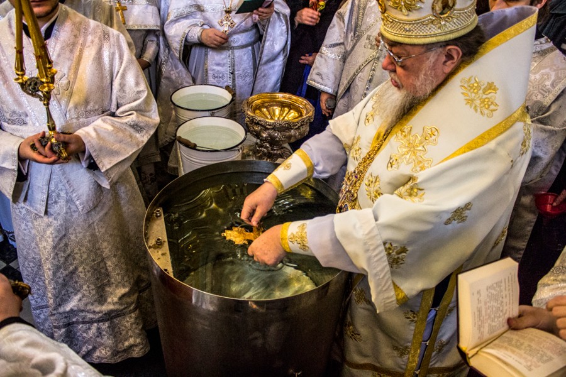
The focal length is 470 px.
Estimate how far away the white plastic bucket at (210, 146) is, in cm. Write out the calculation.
Opposite edges: (176, 137), (246, 137)
Actual size ≈ 33.2 cm
Apparent size = 246 − 176 = 70 px
Depth = focal length × actual size / apparent size = 470 × 33.2 / 70 = 222.9 cm
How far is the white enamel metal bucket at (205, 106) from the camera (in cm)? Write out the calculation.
Opposite edges: (172, 107), (233, 98)
Actual size ≈ 34.5 cm
Apparent size = √((233 − 172)² + (107 − 98)²) = 62 px
Depth = focal length × actual size / apparent size = 470 × 34.5 / 62 = 261.5 cm
